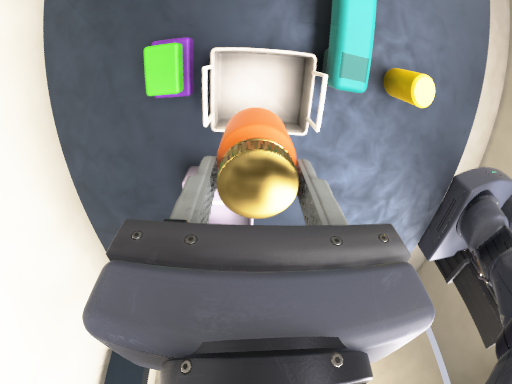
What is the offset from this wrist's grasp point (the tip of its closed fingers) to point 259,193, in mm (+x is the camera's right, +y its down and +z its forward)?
(2, 18, -31)

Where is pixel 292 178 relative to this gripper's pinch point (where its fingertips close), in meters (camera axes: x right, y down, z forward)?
(0.021, 0.009, -0.037)

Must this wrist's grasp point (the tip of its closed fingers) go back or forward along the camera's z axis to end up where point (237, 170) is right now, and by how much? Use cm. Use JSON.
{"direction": "back", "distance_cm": 4.1}

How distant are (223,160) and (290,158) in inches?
1.55

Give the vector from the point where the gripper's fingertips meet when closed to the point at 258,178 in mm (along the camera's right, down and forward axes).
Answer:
(1, 9, -37)

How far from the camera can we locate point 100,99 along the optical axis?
0.302 meters

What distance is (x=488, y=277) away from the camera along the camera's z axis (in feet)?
0.767

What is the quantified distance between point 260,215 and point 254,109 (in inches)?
3.62

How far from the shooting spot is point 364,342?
0.141 ft

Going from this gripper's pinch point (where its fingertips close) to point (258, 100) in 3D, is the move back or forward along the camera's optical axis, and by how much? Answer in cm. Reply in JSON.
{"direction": "forward", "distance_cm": 15.7}

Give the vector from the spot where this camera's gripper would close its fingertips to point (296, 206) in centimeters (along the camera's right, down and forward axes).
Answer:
(8.3, 4.7, 28.3)

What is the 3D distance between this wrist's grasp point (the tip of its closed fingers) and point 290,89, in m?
0.210

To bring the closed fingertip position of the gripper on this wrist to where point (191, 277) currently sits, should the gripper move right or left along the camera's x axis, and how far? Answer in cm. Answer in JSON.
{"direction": "left", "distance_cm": 1.8}

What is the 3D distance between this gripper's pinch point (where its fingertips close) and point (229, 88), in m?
0.205

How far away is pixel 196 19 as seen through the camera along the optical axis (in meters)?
0.247

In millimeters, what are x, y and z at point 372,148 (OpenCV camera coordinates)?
(222, -83, 373)

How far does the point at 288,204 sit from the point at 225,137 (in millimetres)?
62

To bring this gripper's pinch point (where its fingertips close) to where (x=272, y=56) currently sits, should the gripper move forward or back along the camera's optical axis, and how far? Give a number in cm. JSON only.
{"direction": "forward", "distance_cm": 11.8}

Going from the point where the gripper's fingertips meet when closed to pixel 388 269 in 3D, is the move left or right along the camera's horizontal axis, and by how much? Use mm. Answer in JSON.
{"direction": "right", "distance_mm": 44}

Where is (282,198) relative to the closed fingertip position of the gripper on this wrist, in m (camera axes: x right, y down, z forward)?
(0.016, 0.021, -0.029)
